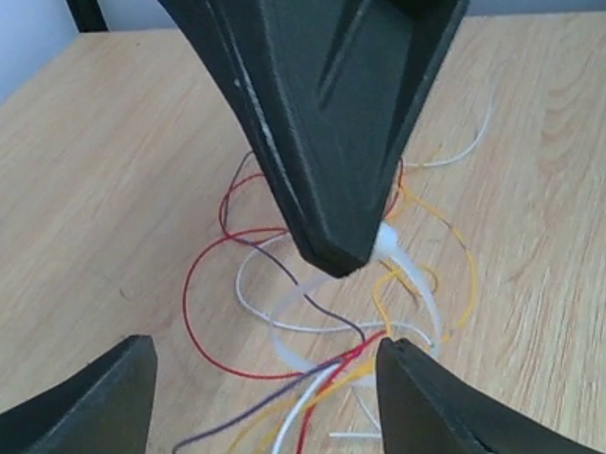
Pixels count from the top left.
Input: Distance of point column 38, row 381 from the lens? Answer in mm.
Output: I'd estimate 365 mm.
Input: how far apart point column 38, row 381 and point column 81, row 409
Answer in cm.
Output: Straight line: 31.1 cm.
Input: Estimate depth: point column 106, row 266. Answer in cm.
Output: Roughly 44.1 cm.
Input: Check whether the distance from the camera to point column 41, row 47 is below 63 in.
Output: yep
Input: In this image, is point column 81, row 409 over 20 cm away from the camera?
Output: nope
